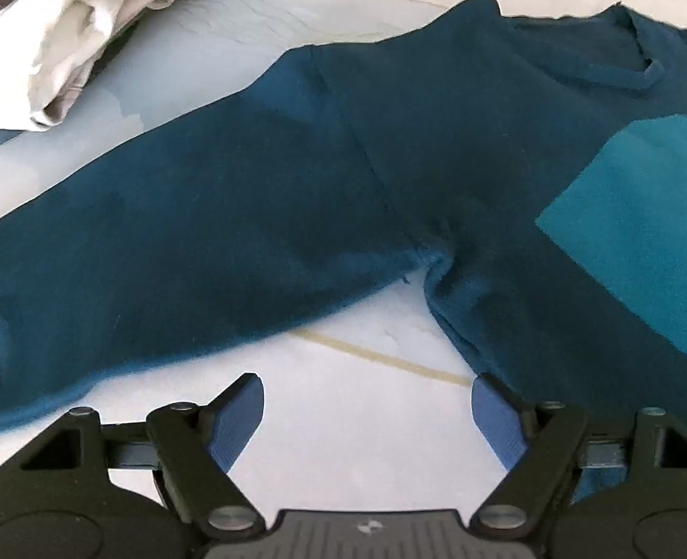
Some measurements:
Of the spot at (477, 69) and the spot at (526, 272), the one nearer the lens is the spot at (526, 272).
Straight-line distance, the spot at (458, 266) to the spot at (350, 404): 73 millimetres.
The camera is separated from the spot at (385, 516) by 61 millimetres.
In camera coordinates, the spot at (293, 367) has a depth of 186 millimetres.
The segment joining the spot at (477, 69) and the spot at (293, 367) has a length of 207 millimetres.
